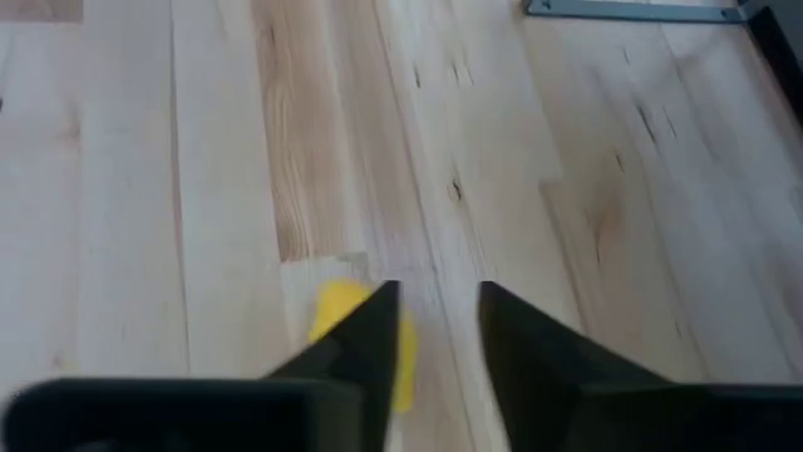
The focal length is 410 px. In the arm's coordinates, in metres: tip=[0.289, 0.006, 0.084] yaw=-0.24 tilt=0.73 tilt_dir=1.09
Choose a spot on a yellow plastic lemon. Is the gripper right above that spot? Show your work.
Yellow plastic lemon: pixel (341, 295)
Spot straight below the gripper: (381, 332)
Gap right in the image ≈ -0.021 m
Gap up in the image ≈ 0.018 m
Image right, in the arm's axes = (cos(yaw), sin(yaw)) = (cos(-0.24), sin(-0.24)) = (0.971, -0.238)
Image up, in the arm's axes = (-sin(yaw), cos(yaw)) = (0.238, 0.971)
Move = gap right × image right + gap up × image up = -0.021 × (0.971, -0.238) + 0.018 × (0.238, 0.971) = (-0.016, 0.022) m
Goal = tip + move = (0.289, 0.006) + (-0.016, 0.022) = (0.273, 0.028) m
Distance to move = √((-0.016)² + 0.022²) = 0.027 m
Lined up (within 0.02 m)? 0.027 ≥ 0.02, so no
